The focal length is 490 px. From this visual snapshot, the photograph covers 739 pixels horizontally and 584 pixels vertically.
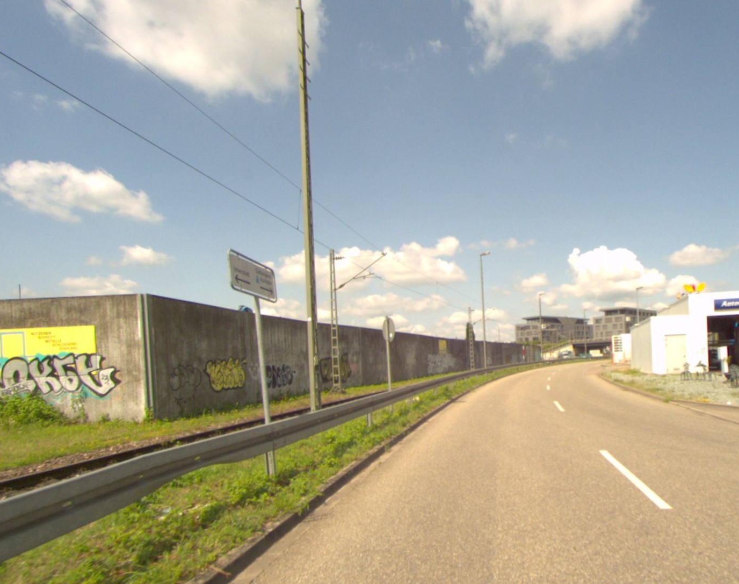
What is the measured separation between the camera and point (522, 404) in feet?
49.5

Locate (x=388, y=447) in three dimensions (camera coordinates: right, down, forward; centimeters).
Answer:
(39, 274, 853)

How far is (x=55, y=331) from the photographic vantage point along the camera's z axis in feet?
57.7

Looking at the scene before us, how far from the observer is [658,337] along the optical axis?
24787 millimetres

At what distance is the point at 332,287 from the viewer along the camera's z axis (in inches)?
1074

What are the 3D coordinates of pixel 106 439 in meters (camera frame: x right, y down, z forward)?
(-6.62, 3.97, 14.36)

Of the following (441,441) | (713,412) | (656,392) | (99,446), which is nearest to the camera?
(441,441)

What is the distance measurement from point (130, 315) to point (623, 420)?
48.5 ft

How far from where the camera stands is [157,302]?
1754 cm

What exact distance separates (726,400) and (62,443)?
59.8 feet

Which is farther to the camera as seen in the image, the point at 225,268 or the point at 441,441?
the point at 441,441

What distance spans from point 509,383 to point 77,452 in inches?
758

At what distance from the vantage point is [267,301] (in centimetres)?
659

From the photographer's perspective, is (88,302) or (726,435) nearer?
(726,435)

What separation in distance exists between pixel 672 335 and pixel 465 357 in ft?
117

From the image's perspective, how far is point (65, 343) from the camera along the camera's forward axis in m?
17.5

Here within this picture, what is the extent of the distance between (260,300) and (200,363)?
45.4 feet

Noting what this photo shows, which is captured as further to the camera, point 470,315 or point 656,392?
point 470,315

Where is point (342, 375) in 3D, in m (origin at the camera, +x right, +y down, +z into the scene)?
(-1.16, 4.48, 26.64)

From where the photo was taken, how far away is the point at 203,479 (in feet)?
15.3

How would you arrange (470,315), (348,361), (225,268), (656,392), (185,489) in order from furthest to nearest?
(470,315) > (348,361) > (656,392) > (225,268) > (185,489)

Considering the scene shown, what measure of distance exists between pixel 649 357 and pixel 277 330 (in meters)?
21.0

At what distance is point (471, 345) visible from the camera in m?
61.6
